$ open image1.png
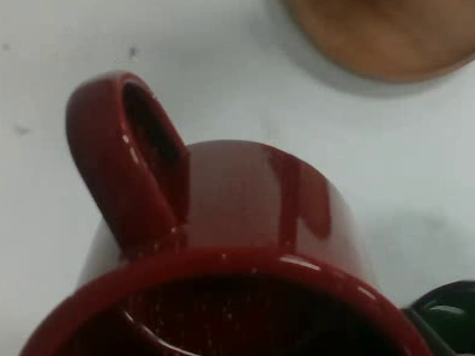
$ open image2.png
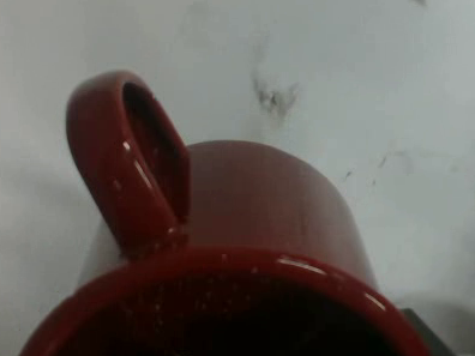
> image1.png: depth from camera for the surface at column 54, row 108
about 45.2 centimeters
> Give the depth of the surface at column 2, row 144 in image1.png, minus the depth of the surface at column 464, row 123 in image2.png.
13.7 centimeters
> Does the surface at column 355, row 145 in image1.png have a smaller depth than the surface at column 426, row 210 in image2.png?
no
